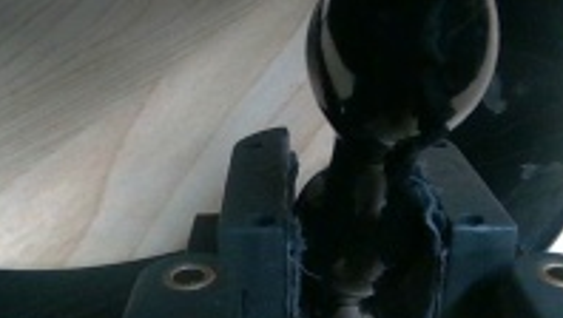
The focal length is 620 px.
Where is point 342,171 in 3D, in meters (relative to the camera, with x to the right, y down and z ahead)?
(0.009, 0.002, 0.086)

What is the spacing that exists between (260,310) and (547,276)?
0.04 m

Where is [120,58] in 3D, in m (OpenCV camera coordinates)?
(-0.044, -0.027, 0.173)

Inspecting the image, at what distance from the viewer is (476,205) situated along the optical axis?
3.23 inches

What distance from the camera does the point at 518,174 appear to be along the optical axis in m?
0.13

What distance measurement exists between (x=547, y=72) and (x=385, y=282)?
0.321ft

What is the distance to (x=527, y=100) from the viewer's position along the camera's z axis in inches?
5.95

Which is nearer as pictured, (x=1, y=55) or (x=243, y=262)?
(x=243, y=262)

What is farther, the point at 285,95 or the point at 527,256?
the point at 285,95

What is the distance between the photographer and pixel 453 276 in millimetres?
78

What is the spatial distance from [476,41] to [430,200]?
0.075ft

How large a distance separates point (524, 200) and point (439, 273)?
2.30 inches

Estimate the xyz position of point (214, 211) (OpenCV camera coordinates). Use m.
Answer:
(-0.015, 0.012, 0.141)

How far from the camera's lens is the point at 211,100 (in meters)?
0.16

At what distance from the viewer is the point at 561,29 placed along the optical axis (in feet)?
0.57

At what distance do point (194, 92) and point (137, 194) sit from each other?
0.04m

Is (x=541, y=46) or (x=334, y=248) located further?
(x=541, y=46)

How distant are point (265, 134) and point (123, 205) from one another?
0.05m

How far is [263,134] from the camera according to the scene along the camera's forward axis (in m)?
0.11

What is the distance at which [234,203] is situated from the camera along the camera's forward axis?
0.09 meters

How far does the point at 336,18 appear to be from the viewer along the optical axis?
0.07 m

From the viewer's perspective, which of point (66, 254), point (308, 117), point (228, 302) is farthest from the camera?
point (308, 117)

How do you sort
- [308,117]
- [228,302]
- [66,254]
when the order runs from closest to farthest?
[228,302]
[66,254]
[308,117]
